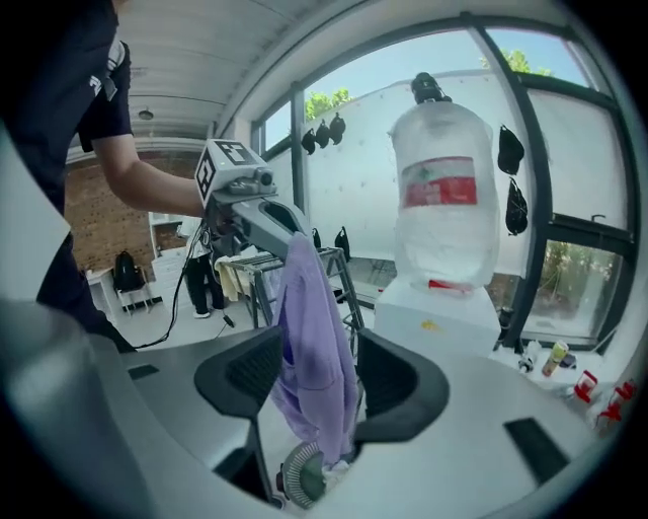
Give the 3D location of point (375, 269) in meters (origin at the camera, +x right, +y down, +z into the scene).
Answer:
(0.407, 0.109, 1.125)

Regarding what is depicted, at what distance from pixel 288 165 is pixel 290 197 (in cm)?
34.2

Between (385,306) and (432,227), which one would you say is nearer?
(432,227)

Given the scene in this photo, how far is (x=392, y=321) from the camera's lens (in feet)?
1.11

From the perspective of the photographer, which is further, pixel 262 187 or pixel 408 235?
pixel 408 235

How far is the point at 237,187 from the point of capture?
16.5cm

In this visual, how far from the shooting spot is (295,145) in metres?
1.25

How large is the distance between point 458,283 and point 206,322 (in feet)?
7.24

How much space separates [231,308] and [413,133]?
2.27 m

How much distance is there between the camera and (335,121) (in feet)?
3.33

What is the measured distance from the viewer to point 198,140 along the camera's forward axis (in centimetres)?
173.0

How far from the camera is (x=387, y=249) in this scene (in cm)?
100.9

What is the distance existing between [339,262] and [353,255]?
1.567 ft

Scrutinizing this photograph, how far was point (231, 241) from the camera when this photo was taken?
8.03 inches

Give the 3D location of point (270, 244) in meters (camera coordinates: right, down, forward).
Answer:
(-0.056, -0.011, 0.164)

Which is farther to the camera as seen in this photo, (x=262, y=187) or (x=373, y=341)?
(x=262, y=187)

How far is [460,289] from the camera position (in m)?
0.27
